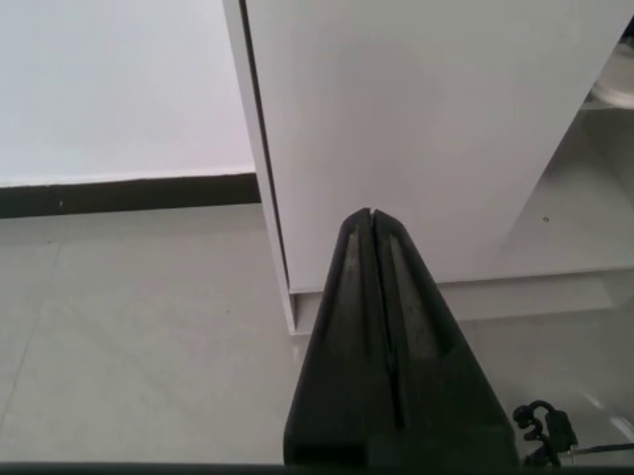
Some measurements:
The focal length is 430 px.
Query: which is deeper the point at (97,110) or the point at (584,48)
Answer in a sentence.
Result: The point at (97,110) is farther.
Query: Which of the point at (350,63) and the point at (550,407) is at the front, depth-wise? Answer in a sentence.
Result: The point at (350,63) is nearer.
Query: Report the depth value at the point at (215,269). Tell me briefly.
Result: Estimated at 59.5 centimeters.
